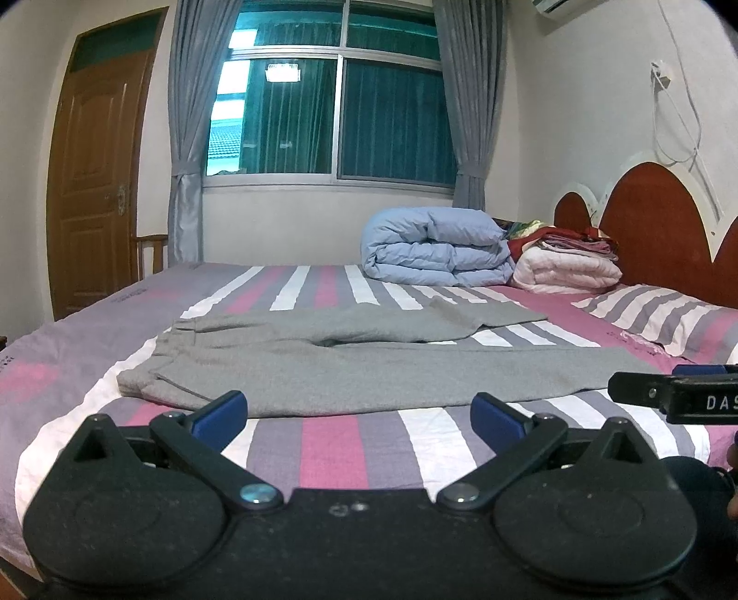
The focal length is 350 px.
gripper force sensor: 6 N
Query: Identify whichever of the point at (x=453, y=78) and the point at (x=422, y=349) lies farther from the camera.
Result: That's the point at (x=453, y=78).
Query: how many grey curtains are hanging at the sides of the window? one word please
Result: two
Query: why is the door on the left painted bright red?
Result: it isn't red, it's brown
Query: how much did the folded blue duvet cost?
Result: i can't tell its price from a photo.
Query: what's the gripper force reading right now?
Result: it's 6 N
Query: Ranking the point at (x=633, y=220) and the point at (x=568, y=58) by distance from the camera, which comes out farther?
Result: The point at (x=568, y=58) is further.
Query: The folded blue duvet seen at (x=434, y=254) further away than the striped bed seen at (x=332, y=443)? True or false?
Result: True
Query: What's the depth of the point at (x=298, y=42) in this frame?
Result: Its depth is about 172 centimeters.
